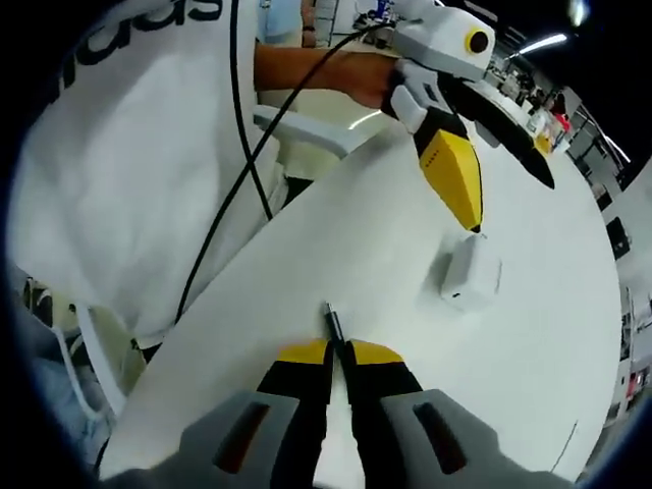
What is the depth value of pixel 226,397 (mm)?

101 millimetres

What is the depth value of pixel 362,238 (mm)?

166 millimetres

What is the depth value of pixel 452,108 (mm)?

103 millimetres

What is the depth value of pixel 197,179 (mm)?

149 millimetres

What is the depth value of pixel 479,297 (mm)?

130 millimetres

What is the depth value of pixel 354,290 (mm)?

147 millimetres

